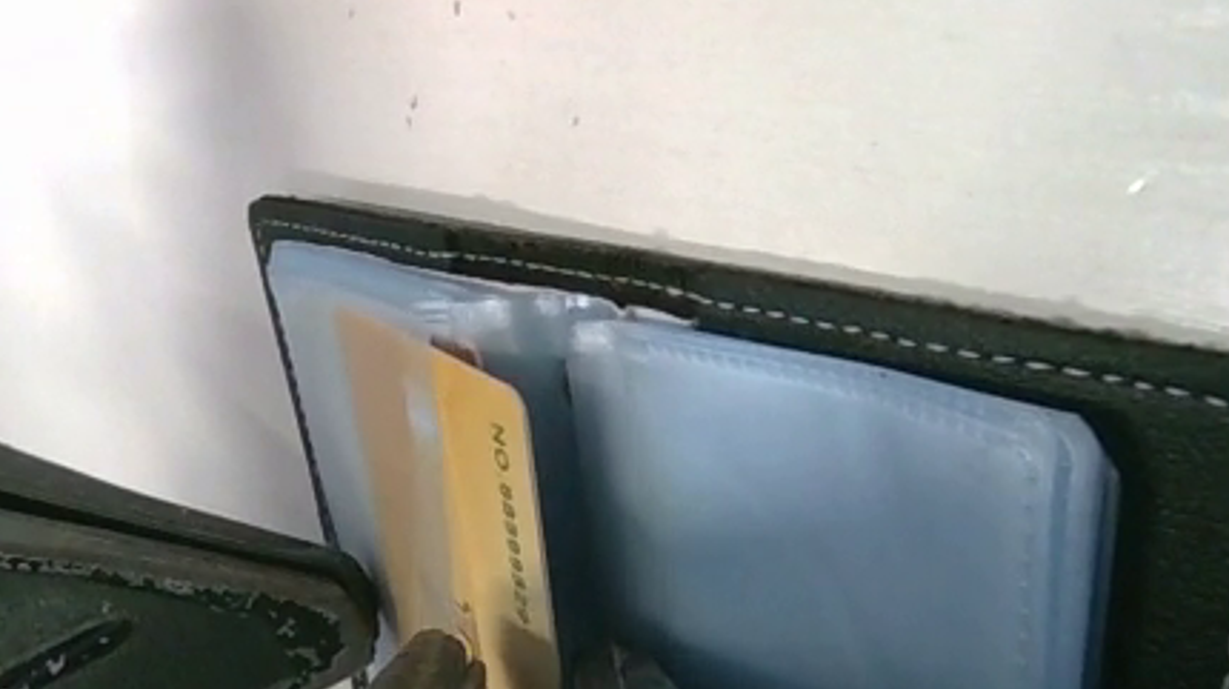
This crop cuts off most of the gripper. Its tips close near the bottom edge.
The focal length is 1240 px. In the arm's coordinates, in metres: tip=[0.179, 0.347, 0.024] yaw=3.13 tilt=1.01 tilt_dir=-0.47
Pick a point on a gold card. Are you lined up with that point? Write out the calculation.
Gold card: pixel (490, 547)
Going straight down, the gripper lands at: (527, 663)
Error right in the image ≈ -0.006 m
Error up in the image ≈ 0.013 m
Image right, in the arm's axes = (cos(yaw), sin(yaw)) = (cos(3.13), sin(3.13)) = (-1.000, 0.012)
Image up, in the arm's axes = (-sin(yaw), cos(yaw)) = (-0.012, -1.000)
Move = error right * image right + error up * image up = -0.006 * (-1.000, 0.012) + 0.013 * (-0.012, -1.000) = (0.006, -0.013) m
Goal = tip + move = (0.179, 0.347) + (0.006, -0.013) = (0.185, 0.334) m
Distance to move = sqrt(0.006^2 + (-0.013)^2) = 0.014 m
Lined up (within 0.02 m)? 0.014 < 0.02, so yes
